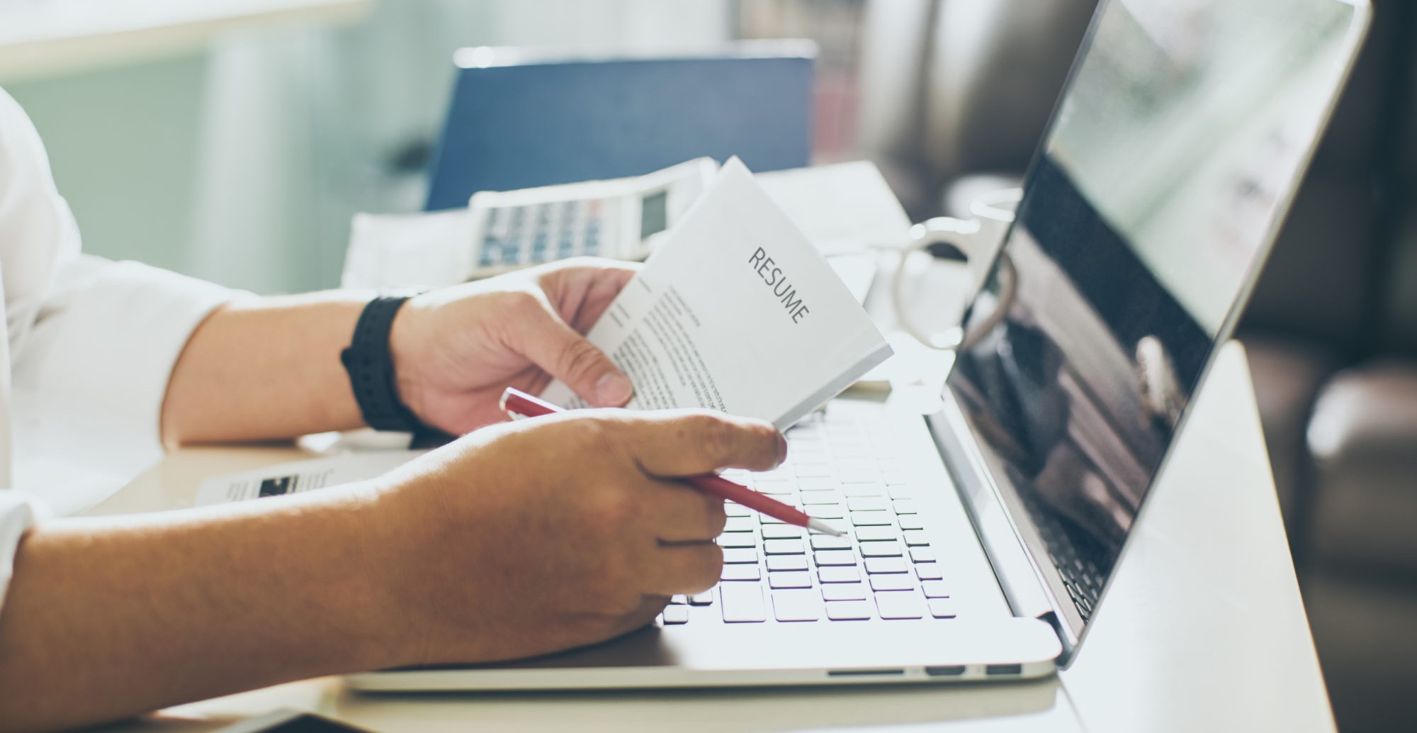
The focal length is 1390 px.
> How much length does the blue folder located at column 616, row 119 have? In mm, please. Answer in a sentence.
The physical length of the blue folder located at column 616, row 119 comes to roughly 292 millimeters.
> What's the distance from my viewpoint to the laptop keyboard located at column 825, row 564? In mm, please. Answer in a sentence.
From where the picture was taken, the laptop keyboard located at column 825, row 564 is about 586 millimeters away.
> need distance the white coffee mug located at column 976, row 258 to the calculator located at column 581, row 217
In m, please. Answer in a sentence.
The Euclidean distance from the white coffee mug located at column 976, row 258 to the calculator located at column 581, row 217 measures 0.261 meters.
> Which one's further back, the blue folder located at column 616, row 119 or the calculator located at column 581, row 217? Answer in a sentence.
Between the blue folder located at column 616, row 119 and the calculator located at column 581, row 217, the one lying at greater depth is the blue folder.
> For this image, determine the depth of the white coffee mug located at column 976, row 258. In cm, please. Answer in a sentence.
From the lens, the white coffee mug located at column 976, row 258 is about 79.6 centimeters away.
